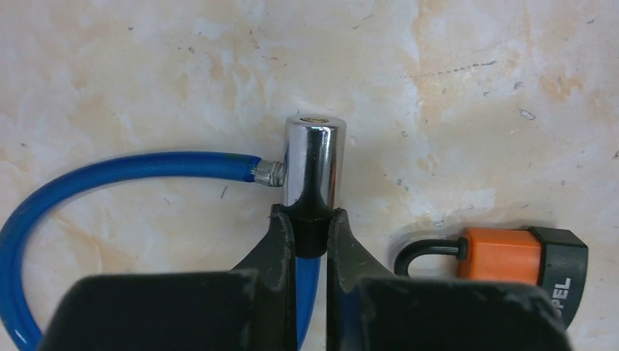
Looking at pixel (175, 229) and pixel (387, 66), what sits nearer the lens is pixel (387, 66).
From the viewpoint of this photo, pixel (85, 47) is 14.2 centimeters away.
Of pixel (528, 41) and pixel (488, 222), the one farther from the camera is pixel (488, 222).
